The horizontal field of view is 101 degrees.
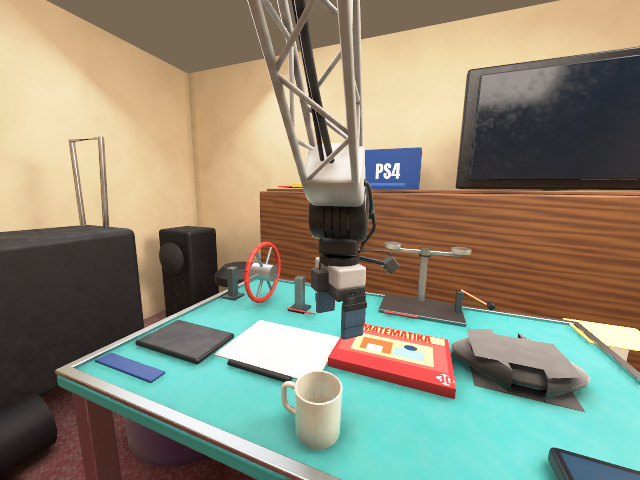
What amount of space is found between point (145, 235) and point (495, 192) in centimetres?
270.0

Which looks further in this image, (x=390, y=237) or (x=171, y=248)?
(x=171, y=248)

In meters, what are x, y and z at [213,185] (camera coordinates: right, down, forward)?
(-1.118, -0.572, 2.781)

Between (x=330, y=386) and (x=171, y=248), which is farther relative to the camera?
(x=171, y=248)

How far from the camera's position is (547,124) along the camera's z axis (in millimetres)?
1346

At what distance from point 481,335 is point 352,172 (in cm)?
68.8

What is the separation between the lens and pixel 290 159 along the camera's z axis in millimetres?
2417

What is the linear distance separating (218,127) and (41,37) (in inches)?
48.69

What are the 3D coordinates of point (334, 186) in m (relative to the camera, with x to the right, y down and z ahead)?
(0.019, -0.069, 0.343)

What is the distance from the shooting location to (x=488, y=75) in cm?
140.4

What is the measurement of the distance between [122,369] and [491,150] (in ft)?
5.984

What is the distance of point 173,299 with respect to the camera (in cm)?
232.0

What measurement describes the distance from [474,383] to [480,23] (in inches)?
87.75

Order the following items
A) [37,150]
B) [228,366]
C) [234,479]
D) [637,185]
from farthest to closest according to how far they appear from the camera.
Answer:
1. [37,150]
2. [637,185]
3. [234,479]
4. [228,366]

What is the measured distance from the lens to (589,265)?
1.249 m

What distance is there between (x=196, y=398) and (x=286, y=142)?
2.204 meters

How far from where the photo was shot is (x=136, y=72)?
87.46 inches

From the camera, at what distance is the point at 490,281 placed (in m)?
1.410

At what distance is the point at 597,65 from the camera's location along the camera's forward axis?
1.248m

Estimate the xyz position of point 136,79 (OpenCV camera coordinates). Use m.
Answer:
(-1.542, -1.349, 2.226)

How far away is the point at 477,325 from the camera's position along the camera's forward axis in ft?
3.043

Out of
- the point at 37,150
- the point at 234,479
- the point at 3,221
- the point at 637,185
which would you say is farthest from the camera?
the point at 37,150

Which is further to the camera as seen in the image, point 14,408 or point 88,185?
point 88,185
